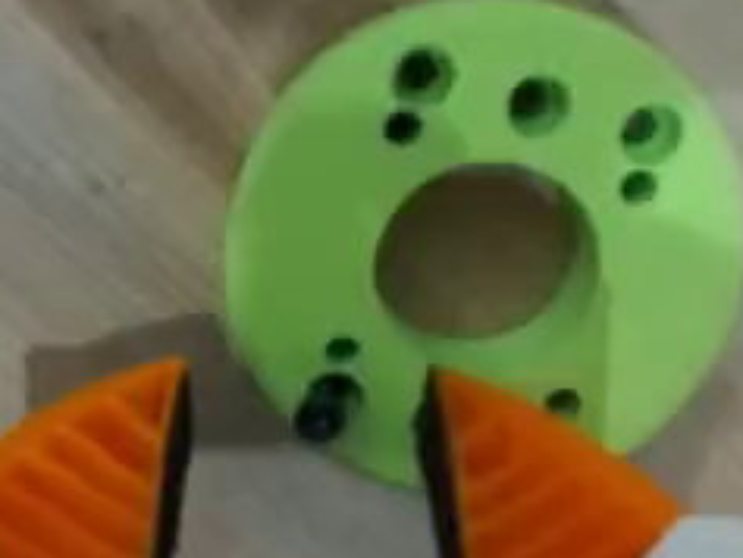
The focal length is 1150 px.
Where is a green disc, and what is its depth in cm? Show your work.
Location: (481, 79)
Edge pixels: (226, 270), (741, 194)
Apparent size = √((741 - 226)² + (270 - 194)²) = 521 px
Actual size ≈ 8.9 cm
Distance = focal length × actual size / apparent size = 1150 × 8.9 / 521 = 19.6 cm
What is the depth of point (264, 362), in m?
0.20
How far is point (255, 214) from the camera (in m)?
0.19
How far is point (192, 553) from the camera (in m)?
0.24
